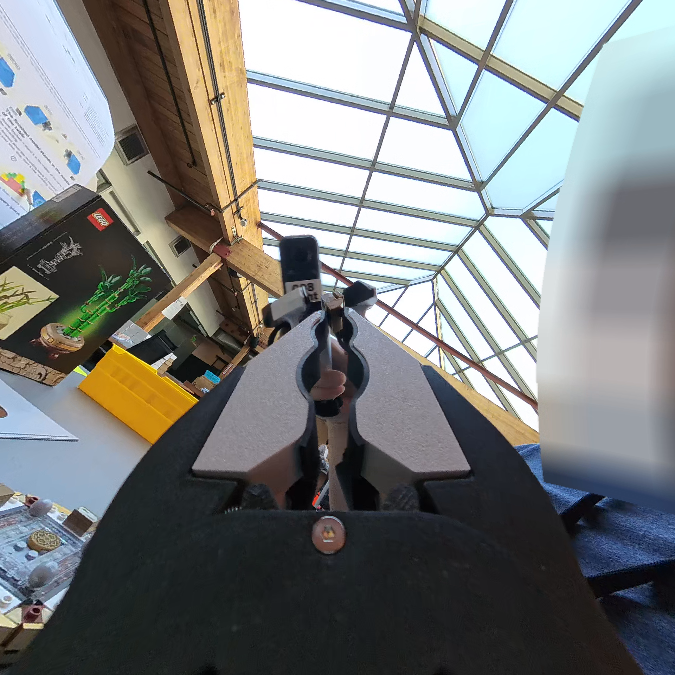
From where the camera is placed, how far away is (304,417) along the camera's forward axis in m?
0.077

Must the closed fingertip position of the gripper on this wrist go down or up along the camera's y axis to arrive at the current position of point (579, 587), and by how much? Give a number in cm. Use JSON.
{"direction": "down", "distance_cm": 5.6}

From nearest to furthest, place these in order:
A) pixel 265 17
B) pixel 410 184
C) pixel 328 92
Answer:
pixel 265 17 < pixel 328 92 < pixel 410 184

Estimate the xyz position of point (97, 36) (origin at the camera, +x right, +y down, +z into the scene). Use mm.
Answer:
(-2636, -3300, 3107)

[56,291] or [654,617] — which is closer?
[654,617]

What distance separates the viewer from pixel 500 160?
410.0 centimetres

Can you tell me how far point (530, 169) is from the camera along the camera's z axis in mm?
3935

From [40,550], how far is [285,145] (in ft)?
17.310

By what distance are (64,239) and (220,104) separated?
3.994m

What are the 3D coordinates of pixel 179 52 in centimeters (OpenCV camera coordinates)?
(-152.4, -274.2, 272.5)

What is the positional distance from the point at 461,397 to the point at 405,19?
4.566 m

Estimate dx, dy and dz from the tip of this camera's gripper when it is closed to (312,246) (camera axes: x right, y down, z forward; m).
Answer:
(-0.027, -0.085, 0.158)

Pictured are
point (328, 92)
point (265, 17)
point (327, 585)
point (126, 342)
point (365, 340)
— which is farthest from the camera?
point (328, 92)

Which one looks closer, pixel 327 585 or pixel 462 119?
pixel 327 585

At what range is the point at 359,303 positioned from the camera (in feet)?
0.646

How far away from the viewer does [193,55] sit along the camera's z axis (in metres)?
2.809

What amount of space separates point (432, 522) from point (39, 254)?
55.0 centimetres

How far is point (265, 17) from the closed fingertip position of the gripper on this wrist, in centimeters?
465.5

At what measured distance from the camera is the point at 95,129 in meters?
0.532

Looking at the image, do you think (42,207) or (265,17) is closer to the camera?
(42,207)

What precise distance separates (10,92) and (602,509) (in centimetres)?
83.0

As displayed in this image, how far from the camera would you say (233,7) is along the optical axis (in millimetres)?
2888

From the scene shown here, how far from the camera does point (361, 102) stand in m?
3.786

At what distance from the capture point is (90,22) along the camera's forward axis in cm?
300.7

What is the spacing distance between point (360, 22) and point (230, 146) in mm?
2055

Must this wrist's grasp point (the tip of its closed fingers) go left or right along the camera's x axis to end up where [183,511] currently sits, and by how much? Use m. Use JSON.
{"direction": "left", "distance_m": 0.031}

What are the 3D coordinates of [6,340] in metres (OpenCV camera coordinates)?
(-0.454, 0.005, 0.388)
